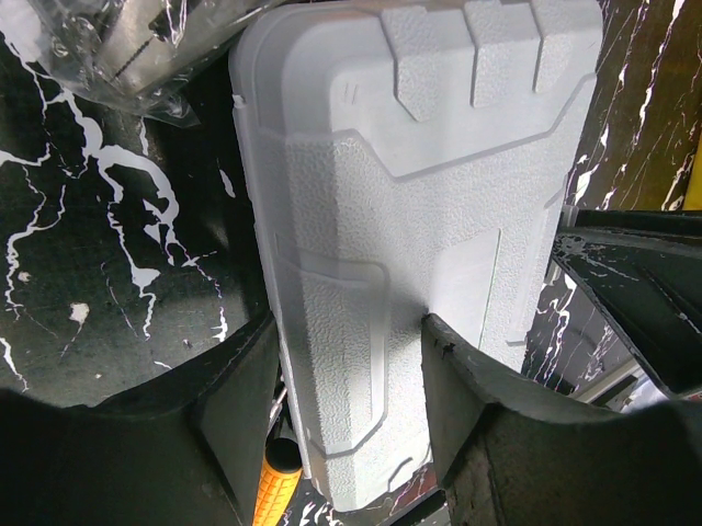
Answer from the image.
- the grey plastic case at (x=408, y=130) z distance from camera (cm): 10
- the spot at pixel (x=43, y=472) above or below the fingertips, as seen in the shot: below
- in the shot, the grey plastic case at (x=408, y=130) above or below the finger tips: above
